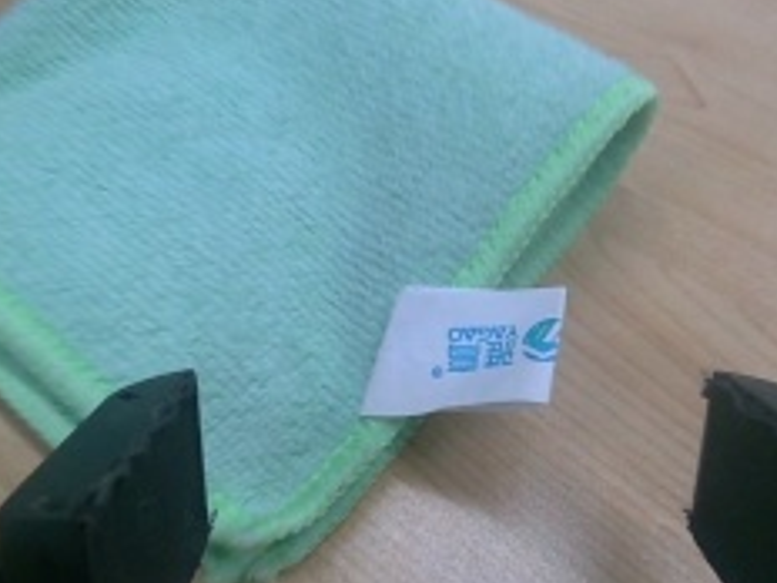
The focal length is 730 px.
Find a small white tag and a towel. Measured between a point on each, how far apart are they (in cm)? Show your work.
Small white tag: pixel (470, 346), depth: about 10.2 cm
Towel: pixel (209, 152), depth: about 13.8 cm
Gap across the image: about 5.9 cm
Depth gap = 13.8 - 10.2 = 3.6 cm
Straight-line distance = sqrt(gap across the image^2 + depth gap^2) = sqrt(5.9^2 + 3.6^2) = 6.9 cm
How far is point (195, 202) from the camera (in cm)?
13.0
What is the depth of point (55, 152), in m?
0.123
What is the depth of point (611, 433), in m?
0.130
